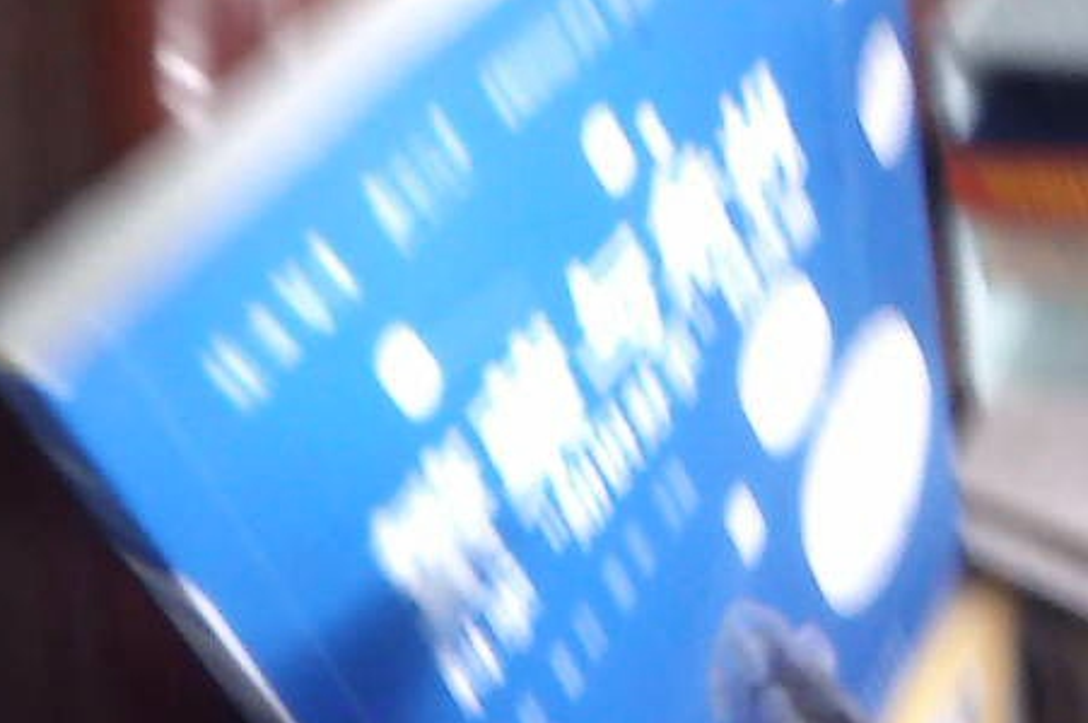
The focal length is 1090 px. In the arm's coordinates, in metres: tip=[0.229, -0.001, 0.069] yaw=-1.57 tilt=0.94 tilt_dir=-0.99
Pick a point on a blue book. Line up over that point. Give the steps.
Blue book: at (510, 360)
Going straight down, the gripper lands at: (190, 591)
Offset right in the picture ~ 0.045 m
Offset up in the picture ~ 0.017 m
Picture right, in the arm's axes = (cos(yaw), sin(yaw)) = (cos(-1.57), sin(-1.57)) = (0.001, -1.000)
Picture up, in the arm's axes = (-sin(yaw), cos(yaw)) = (1.000, 0.001)
Move = offset right * picture right + offset up * picture up = 0.045 * (0.001, -1.000) + 0.017 * (1.000, 0.001) = (0.017, -0.045) m
New position = tip + move = (0.229, -0.001) + (0.017, -0.045) = (0.246, -0.046) m
Distance to move = sqrt(0.017**2 + (-0.045)**2) = 0.048 m
Lined up before moving (within 0.02 m)? 0.048 >= 0.02, so no
